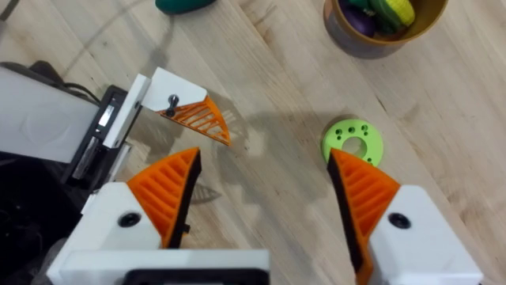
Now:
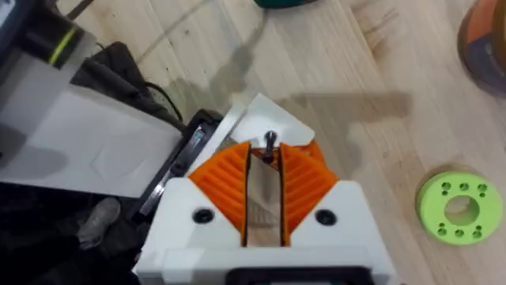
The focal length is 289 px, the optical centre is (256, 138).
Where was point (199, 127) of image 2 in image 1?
[113, 98]
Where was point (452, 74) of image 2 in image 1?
[326, 46]
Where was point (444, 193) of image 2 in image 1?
[339, 138]
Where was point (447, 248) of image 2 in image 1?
hidden
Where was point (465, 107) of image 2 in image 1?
[340, 70]
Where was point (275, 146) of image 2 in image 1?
[177, 105]
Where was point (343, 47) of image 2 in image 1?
[240, 37]
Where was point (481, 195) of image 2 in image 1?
[365, 133]
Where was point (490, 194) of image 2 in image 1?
[371, 132]
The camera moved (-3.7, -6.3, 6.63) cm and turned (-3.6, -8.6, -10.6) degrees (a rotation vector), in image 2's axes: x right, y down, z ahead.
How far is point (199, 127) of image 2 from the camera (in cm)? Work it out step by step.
In image 1: (113, 98)
Lens distortion: small
Corrected for the turn = (113, 98) rotated by (3.6, 8.6, 10.6) degrees = (173, 62)
Shift in y = 62 − 127 = -65 px
Pixels from centre = 62 − 138 = -76 px
Depth = (focal length × move down − pixels from centre × move ahead) ÷ shift = (289 × (-6.3) − (-76) × 6.63) ÷ (-65) = (-1820.7 − (-503.88)) ÷ (-65) = -1316.82 ÷ (-65) = 20.3 cm
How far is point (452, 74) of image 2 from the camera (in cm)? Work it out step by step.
In image 1: (326, 46)
Lens distortion: small
Corrected for the turn = (326, 46) rotated by (3.6, 8.6, 10.6) degrees = (395, 40)
Shift in x = 395 − 452 = -57 px
Pixels from centre = 395 − 256 = 139 px
Depth = (focal length × move right − pixels from centre × move ahead) ÷ shift = (289 × (-3.7) − 139 × 6.63) ÷ (-57) = (-1069.3 − 921.57) ÷ (-57) = -1990.87 ÷ (-57) = 34.9 cm
